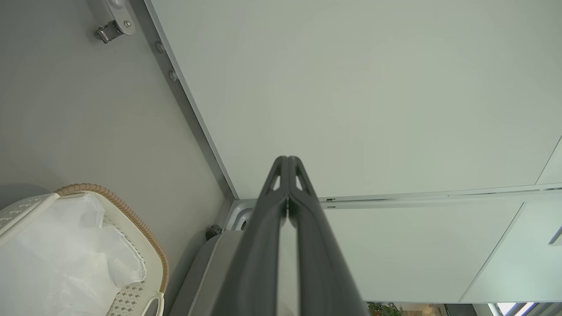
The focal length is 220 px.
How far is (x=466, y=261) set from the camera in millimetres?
1003

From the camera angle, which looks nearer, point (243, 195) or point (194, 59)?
point (194, 59)

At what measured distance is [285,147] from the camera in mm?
755

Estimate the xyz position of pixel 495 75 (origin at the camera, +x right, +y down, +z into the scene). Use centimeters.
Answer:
(53.9, -19.0, 51.5)

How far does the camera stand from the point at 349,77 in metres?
0.582

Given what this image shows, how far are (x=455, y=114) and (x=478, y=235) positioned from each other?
2.146 ft

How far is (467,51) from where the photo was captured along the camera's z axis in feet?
1.626

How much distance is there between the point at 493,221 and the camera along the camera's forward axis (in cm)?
82.1

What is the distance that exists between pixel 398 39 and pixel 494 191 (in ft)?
2.192

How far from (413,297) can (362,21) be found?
158.6 cm

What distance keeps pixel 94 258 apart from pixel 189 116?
1.696ft

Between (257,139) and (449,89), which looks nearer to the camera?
(449,89)

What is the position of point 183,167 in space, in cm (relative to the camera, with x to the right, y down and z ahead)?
(-33.6, 5.9, 73.1)

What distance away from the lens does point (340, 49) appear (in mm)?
544

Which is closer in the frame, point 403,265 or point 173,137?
point 173,137

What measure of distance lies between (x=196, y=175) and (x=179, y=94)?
30.0cm

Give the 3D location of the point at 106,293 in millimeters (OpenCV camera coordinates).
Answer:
(-345, 283, 399)

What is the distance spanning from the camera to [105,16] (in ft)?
1.588

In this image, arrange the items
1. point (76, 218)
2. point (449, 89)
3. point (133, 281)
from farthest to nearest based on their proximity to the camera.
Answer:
point (449, 89) → point (133, 281) → point (76, 218)

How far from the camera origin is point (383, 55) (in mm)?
534

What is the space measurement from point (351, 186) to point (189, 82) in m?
0.677

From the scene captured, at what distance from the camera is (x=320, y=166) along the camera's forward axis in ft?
2.581

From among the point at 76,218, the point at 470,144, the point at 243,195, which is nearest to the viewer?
the point at 76,218
